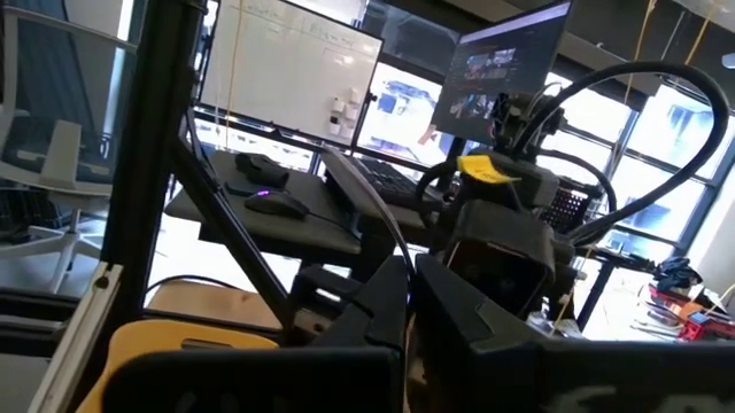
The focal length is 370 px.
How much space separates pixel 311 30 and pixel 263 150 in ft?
3.11

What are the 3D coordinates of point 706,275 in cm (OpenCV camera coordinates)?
(374.6, 78.6, 416.1)

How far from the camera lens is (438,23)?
316.4cm

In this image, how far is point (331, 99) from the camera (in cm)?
285.1

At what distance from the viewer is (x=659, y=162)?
4089 mm

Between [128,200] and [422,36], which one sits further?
[422,36]

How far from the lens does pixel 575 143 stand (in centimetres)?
382.6

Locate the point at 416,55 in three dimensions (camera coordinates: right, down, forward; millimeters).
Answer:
(358, -1300, 3201)

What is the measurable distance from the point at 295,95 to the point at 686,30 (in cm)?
384.2

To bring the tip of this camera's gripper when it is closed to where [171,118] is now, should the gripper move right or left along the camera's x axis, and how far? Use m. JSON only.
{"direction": "left", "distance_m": 0.182}

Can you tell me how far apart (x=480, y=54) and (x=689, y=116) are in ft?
14.18

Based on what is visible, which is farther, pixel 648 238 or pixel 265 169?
pixel 648 238

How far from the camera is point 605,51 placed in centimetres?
350.7

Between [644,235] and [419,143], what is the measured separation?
9.857ft

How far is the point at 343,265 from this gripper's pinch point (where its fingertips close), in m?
0.64

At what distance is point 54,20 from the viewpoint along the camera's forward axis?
4.373 ft

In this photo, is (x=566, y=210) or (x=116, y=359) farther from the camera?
(x=566, y=210)

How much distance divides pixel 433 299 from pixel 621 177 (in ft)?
15.82

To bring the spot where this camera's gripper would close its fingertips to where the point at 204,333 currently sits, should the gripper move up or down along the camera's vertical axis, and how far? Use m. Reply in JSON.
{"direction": "down", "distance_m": 0.099}

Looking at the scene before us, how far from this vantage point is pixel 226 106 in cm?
265.7

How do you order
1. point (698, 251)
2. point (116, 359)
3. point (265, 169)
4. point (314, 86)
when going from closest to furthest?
point (116, 359) → point (265, 169) → point (314, 86) → point (698, 251)

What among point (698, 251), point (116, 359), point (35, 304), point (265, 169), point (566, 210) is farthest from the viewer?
point (698, 251)

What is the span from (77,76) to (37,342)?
1.53 meters

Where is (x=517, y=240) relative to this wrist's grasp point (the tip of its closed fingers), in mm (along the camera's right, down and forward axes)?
(57, -3, 66)

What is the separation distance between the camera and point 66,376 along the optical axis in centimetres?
28.9

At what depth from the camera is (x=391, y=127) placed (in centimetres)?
324.9

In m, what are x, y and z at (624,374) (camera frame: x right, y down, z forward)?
(0.023, 0.016, 0.035)
